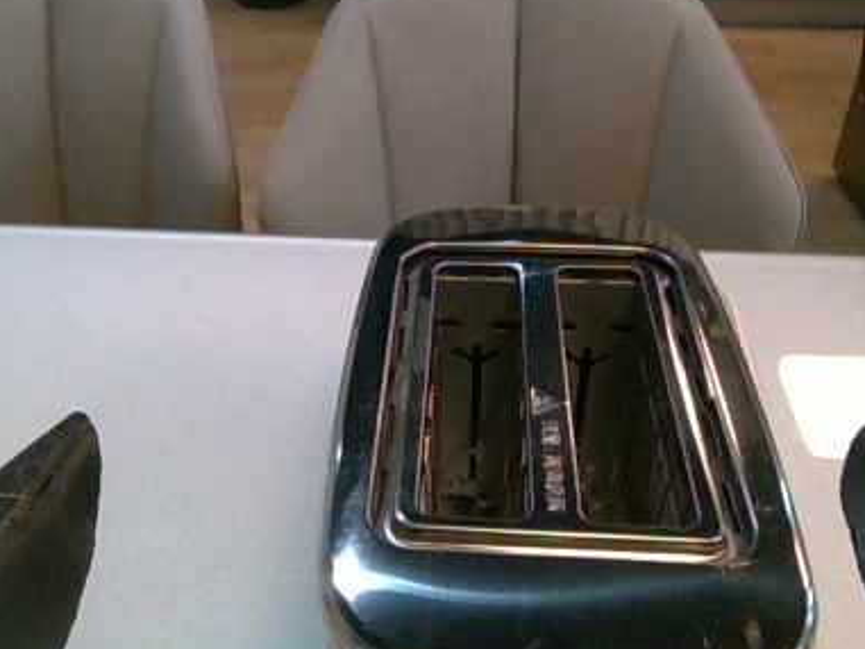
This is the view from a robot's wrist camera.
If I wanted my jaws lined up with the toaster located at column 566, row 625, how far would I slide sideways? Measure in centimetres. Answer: Something like 4.0 cm to the right.
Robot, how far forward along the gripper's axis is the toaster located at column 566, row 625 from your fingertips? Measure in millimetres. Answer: Estimated 91 mm.
